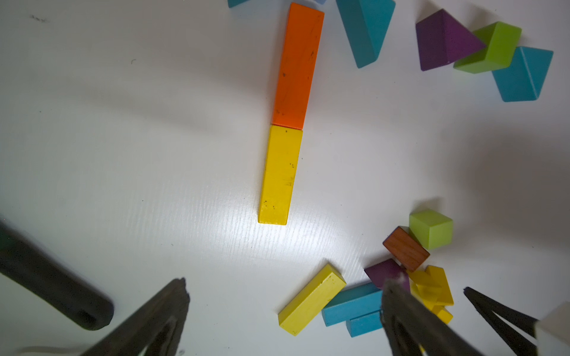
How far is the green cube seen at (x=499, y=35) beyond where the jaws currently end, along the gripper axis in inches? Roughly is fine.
6 in
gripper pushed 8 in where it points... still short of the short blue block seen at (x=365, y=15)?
no
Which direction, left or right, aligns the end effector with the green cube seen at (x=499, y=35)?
right
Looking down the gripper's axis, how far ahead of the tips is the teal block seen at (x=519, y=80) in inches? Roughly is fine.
6 in
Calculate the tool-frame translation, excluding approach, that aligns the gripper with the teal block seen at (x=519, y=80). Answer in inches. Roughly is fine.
right: 9 in, up: 3 in
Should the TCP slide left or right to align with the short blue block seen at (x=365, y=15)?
right
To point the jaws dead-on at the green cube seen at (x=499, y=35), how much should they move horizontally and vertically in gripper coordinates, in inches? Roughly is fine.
right: 7 in, up: 4 in
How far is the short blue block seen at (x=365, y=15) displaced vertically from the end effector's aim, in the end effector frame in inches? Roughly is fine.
up: 5 in
